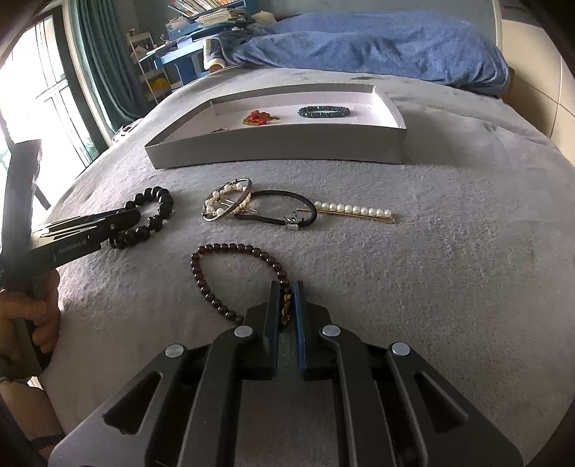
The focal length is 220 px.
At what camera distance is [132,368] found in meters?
0.090

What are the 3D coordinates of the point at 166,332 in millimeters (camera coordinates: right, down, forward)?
(-68, 56, 106)

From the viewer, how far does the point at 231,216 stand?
16.3cm

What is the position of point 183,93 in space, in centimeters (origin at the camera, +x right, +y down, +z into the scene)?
(-33.1, -46.7, 56.0)

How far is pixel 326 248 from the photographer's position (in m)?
0.132

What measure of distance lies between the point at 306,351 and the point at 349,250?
0.244 ft

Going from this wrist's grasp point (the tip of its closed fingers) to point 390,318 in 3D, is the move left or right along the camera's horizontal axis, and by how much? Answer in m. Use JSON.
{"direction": "right", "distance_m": 0.052}

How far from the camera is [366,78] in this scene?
0.461 metres

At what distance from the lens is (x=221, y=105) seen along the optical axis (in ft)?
1.109

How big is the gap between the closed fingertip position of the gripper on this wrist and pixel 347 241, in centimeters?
5.0

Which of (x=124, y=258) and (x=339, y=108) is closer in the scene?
(x=124, y=258)

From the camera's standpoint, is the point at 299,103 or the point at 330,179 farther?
the point at 299,103

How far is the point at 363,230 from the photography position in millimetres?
137

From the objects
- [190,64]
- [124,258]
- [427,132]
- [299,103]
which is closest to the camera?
[124,258]

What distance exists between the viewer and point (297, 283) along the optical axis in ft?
0.368

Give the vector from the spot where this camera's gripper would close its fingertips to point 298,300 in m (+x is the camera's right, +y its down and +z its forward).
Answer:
(0.005, -0.007, -0.030)

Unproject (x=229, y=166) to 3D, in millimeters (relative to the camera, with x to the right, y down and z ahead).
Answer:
(-56, -70, 214)

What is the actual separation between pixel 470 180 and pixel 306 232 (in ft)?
0.572

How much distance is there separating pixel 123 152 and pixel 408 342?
525mm

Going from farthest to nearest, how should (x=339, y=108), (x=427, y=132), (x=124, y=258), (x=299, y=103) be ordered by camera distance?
(x=299, y=103) > (x=339, y=108) > (x=427, y=132) > (x=124, y=258)

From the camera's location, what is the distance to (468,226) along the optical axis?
0.399ft

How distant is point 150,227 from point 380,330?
0.184m

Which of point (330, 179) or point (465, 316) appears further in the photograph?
point (330, 179)

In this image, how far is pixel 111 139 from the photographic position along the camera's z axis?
1389mm

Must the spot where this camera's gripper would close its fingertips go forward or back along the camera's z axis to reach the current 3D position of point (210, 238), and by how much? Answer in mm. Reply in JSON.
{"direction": "forward", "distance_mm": 22}

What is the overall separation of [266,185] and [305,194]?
0.036 m

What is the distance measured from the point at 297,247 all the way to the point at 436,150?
200 millimetres
